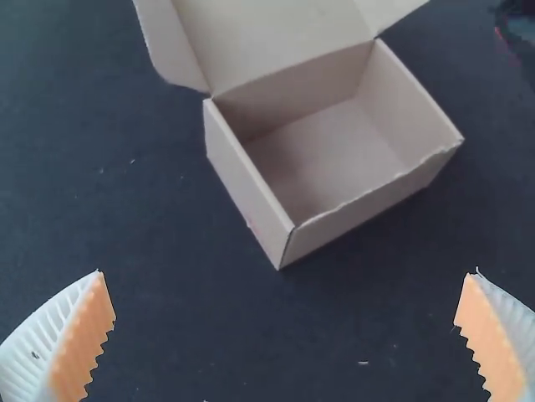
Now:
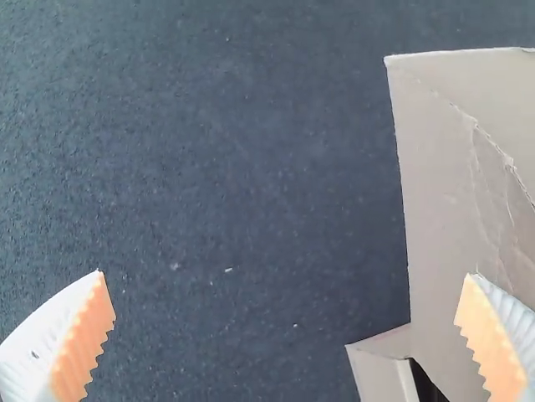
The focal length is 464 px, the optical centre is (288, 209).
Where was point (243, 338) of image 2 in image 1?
[152, 195]
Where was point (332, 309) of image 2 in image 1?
[202, 160]
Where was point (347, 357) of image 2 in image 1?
[222, 184]
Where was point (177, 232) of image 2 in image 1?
[98, 154]
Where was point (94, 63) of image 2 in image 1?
[29, 94]
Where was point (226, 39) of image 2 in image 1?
[100, 54]
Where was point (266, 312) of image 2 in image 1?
[161, 175]
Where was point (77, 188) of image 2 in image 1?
[36, 156]
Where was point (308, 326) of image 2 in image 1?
[190, 174]
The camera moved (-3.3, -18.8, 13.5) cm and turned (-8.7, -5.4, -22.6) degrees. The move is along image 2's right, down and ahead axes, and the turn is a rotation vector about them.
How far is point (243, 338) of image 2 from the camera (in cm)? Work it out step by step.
Same point in image 1: (152, 195)
Lens distortion: too large to triangulate
Estimated depth ≈ 26.5 cm
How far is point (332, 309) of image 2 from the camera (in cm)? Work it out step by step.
Same point in image 1: (202, 160)
Lens distortion: small
With the camera's turn undone = (202, 160) rotated by (8.7, 5.4, 22.6) degrees = (283, 68)
Parallax in y = 68 - 309 = -241 px
Pixels from centre = 68 - 209 = -141 px
Depth = (focal length * move down - pixels from centre * move ahead) / parallax = (464 * (-18.8) - (-141) * 13.5) / (-241) = (-8723.2 - (-1903.5)) / (-241) = -6819.7 / (-241) = 28.3 cm
